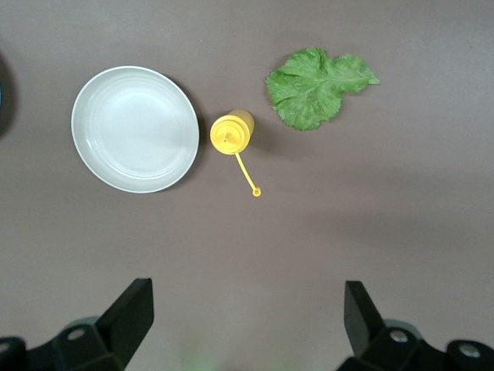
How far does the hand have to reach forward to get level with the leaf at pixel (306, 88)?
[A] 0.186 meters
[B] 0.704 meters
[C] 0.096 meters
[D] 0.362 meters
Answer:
D
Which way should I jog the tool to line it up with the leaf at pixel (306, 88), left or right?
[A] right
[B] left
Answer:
A
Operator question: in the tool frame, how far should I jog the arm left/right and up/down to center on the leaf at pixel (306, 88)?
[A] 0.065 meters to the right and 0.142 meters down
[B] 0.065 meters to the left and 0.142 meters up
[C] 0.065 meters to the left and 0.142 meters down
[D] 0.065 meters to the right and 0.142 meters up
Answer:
D
